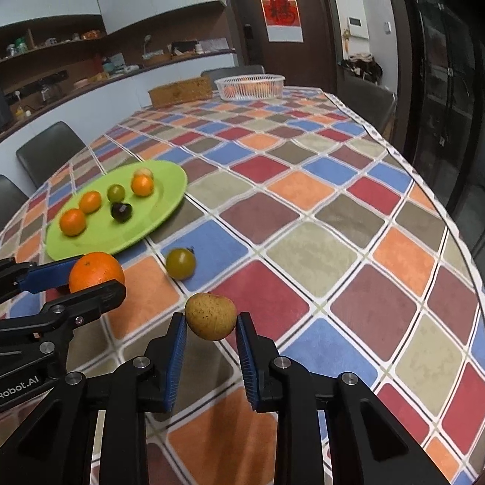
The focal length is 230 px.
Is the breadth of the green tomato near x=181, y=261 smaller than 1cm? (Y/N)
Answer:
N
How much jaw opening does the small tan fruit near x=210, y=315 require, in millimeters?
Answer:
27mm
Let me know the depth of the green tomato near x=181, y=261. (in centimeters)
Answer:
19.2cm
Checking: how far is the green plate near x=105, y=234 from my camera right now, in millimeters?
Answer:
266mm
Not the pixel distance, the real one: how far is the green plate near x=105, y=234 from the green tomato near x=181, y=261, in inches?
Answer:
5.3in
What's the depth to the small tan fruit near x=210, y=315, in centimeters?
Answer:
11.2cm
